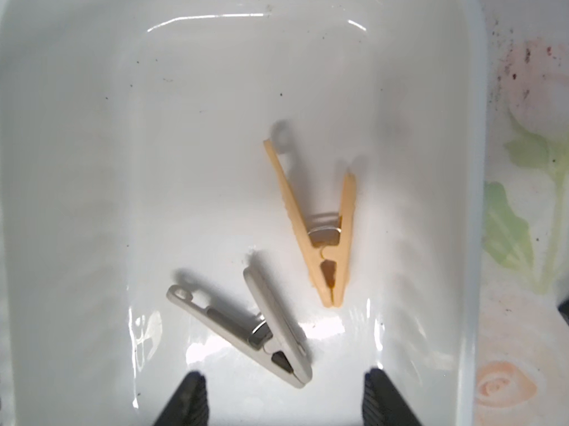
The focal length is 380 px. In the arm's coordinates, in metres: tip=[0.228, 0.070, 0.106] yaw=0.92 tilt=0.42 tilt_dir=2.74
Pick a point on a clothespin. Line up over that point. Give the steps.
Clothespin: at (325, 255)
Spot straight below the gripper: (299, 269)
Gap right in the image ≈ 0.013 m
Gap up in the image ≈ 0.010 m
Image right, in the arm's axes = (cos(yaw), sin(yaw)) = (cos(0.92), sin(0.92)) = (0.606, 0.796)
Image up, in the arm's axes = (-sin(yaw), cos(yaw)) = (-0.796, 0.606)
Move = gap right · image right + gap up · image up = 0.013 · (0.606, 0.796) + 0.010 · (-0.796, 0.606) = (0.000, 0.016) m
New position = tip + move = (0.228, 0.070) + (0.000, 0.016) = (0.228, 0.086) m
Distance to move = √(0.000² + 0.016²) = 0.016 m
Lined up before moving (within 0.02 m)? 0.016 < 0.02, so yes
